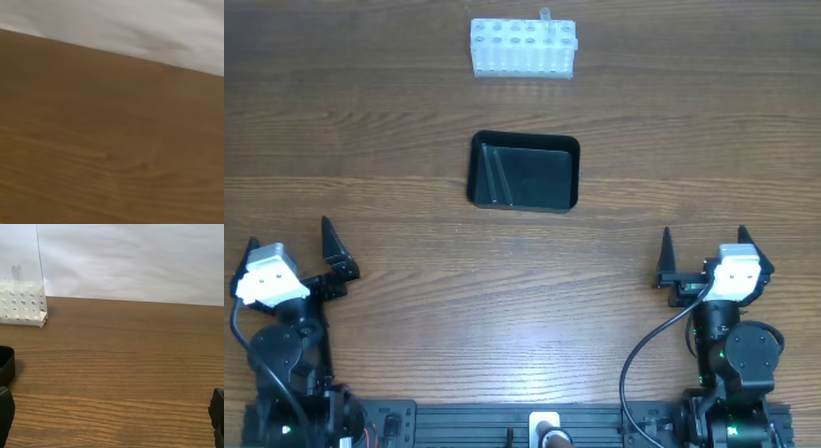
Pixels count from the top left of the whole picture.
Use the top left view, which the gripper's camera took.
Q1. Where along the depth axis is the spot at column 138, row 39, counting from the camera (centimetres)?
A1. 63.8 cm

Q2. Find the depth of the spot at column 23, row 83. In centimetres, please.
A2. 52.9 cm

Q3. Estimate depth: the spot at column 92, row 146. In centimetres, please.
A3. 43.3 cm

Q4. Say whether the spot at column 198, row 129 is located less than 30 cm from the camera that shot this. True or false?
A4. false

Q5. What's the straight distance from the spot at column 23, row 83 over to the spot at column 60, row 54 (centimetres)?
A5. 11.2 cm

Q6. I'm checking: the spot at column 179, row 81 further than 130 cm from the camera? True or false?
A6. false

